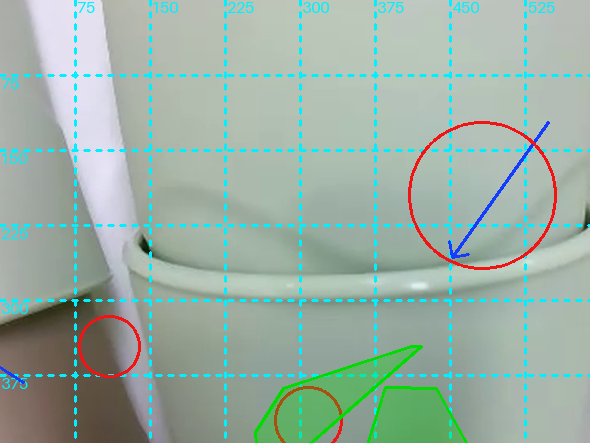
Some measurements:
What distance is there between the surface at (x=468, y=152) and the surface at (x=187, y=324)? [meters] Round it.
0.04
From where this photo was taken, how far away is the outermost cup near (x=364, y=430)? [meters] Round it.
0.07
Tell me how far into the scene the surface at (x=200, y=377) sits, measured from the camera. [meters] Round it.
0.07
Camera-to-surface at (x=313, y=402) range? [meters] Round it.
0.07
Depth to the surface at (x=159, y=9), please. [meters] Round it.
0.07
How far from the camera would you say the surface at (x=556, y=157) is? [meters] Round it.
0.07
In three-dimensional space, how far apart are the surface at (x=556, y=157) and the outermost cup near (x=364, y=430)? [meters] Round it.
0.04
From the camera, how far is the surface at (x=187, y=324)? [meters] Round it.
0.07
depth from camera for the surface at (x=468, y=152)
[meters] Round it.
0.06
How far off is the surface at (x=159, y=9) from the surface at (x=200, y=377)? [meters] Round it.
0.05
